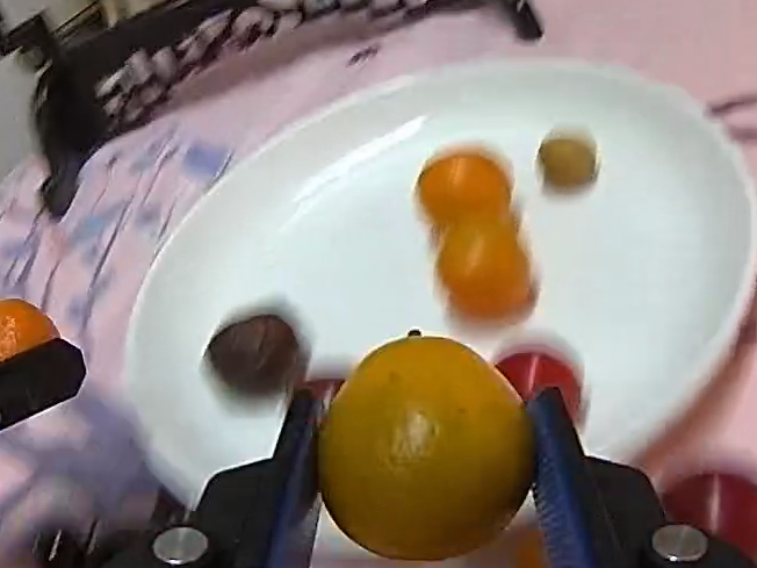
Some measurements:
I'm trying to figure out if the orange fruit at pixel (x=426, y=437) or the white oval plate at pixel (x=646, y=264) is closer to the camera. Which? Should be the orange fruit.
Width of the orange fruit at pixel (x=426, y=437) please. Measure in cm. About 3.4 cm across.
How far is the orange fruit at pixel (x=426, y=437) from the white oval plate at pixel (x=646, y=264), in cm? They're about 17.7 cm apart.
